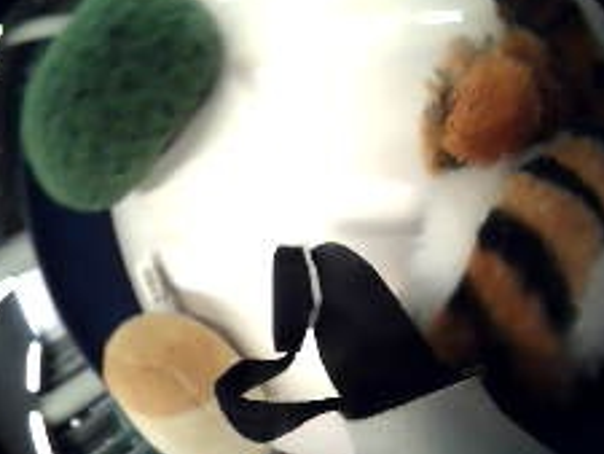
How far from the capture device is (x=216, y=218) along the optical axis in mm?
103

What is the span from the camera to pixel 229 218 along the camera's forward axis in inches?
3.88

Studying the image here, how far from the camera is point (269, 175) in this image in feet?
0.274

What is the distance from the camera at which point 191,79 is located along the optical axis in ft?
0.240

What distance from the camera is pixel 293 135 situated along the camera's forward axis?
7.5cm

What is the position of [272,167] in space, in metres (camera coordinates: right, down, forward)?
(-0.012, -0.024, 0.082)

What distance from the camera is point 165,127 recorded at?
3.15 inches

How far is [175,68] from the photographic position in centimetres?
6.2

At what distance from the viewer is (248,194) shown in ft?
0.296

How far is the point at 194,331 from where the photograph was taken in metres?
0.101
